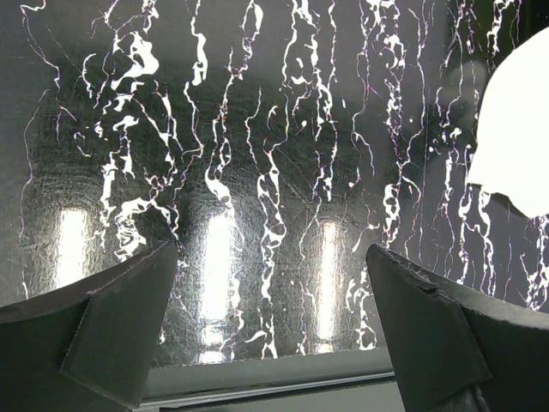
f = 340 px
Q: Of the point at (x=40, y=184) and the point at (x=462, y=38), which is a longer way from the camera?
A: the point at (x=462, y=38)
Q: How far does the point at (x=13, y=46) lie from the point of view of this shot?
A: 10.7 inches
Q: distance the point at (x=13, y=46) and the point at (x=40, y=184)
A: 4.5 inches
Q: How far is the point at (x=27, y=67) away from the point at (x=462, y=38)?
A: 20.6 inches
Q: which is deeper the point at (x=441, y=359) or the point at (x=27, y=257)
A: the point at (x=27, y=257)
